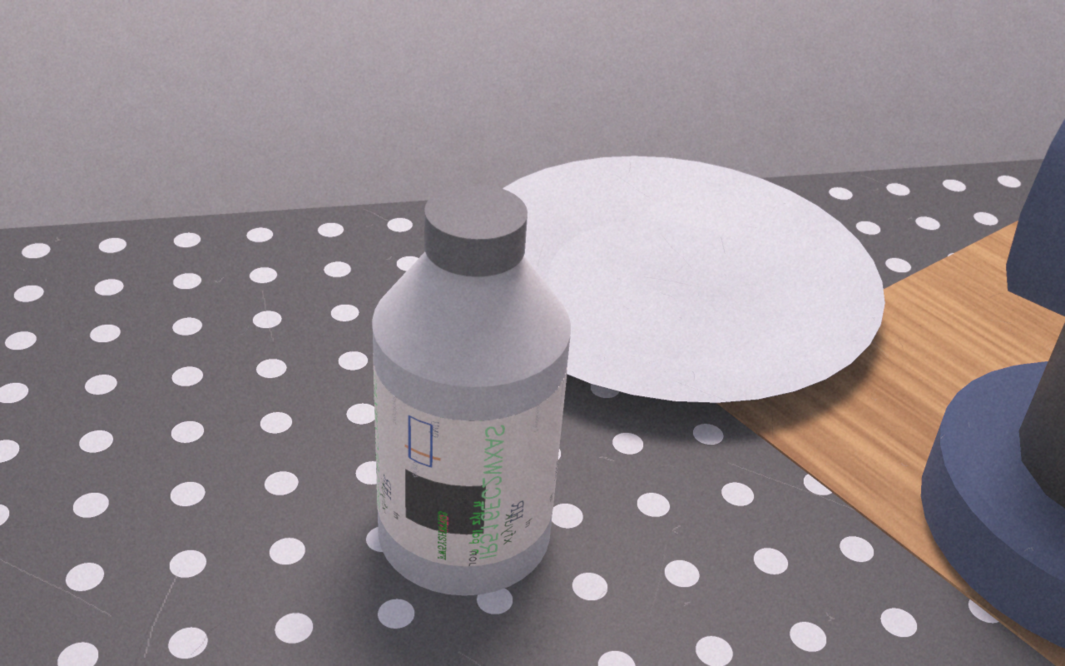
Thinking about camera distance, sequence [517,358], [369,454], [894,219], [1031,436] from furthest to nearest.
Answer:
[894,219], [369,454], [1031,436], [517,358]

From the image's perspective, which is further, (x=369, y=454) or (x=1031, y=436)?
(x=369, y=454)

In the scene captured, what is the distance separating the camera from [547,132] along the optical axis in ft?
3.054

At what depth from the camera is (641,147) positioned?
3.146 feet

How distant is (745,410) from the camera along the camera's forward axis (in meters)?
0.488

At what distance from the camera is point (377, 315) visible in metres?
0.368

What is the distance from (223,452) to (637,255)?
0.218 metres

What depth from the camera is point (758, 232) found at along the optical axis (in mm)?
580

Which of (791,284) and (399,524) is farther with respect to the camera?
(791,284)

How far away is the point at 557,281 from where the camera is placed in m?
0.544

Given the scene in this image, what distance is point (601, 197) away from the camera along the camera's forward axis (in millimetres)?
593

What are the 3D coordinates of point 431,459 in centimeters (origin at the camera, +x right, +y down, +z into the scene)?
(-3.1, 3.9, 36.8)

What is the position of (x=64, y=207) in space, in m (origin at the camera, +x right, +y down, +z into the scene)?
(-0.345, -0.092, 0.878)

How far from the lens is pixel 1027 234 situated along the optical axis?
35.8 cm

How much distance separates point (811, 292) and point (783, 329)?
3.0 cm

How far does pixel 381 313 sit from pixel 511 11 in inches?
21.50

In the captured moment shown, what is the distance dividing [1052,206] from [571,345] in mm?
206
